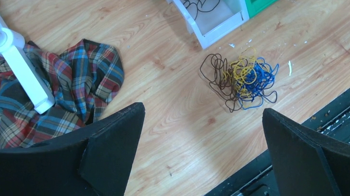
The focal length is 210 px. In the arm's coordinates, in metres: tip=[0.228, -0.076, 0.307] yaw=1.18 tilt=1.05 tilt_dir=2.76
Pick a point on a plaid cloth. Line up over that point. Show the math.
Plaid cloth: at (69, 81)
Spot straight below the gripper: (206, 116)
Error right in the image: about -0.259 m
Error up in the image: about 0.057 m
Image right, in the arm's axes = (cos(yaw), sin(yaw)) = (cos(1.18), sin(1.18)) = (0.381, 0.925)
Image up, in the arm's axes = (-sin(yaw), cos(yaw)) = (-0.925, 0.381)
Move = error right * image right + error up * image up = -0.259 * (0.381, 0.925) + 0.057 * (-0.925, 0.381) = (-0.151, -0.218) m
New position = tip + move = (0.228, -0.076) + (-0.151, -0.218) = (0.077, -0.294) m
Distance to move = sqrt((-0.151)^2 + (-0.218)^2) = 0.265 m
Lined up before the move (within 0.02 m)? 0.265 >= 0.02, so no
